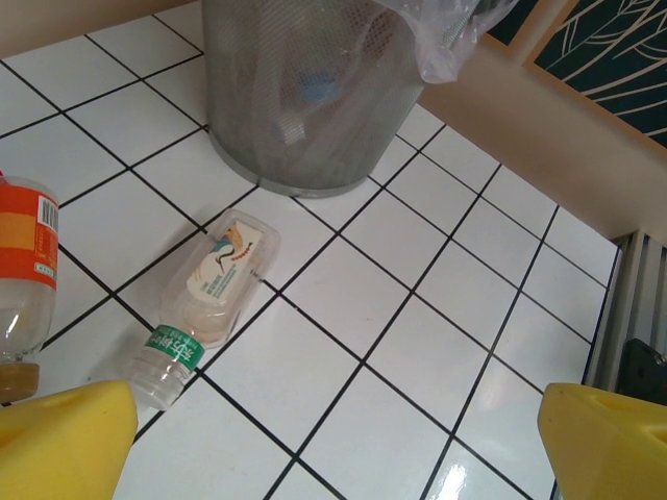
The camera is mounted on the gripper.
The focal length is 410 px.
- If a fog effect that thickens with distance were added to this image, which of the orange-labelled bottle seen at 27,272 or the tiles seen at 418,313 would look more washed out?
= the tiles
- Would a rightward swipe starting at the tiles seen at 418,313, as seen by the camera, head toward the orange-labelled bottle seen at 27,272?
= no
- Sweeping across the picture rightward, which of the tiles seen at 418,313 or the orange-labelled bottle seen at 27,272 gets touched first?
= the orange-labelled bottle
